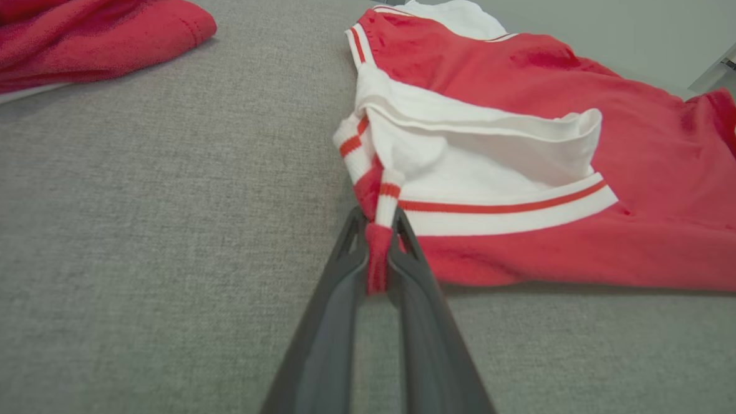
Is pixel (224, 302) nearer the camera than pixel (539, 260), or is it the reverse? Pixel (224, 302).
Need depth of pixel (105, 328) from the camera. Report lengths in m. 0.094 meters.
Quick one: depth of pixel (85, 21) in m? 0.134 meters.
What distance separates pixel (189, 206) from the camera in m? 0.121 meters.
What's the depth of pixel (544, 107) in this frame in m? 0.222 meters.
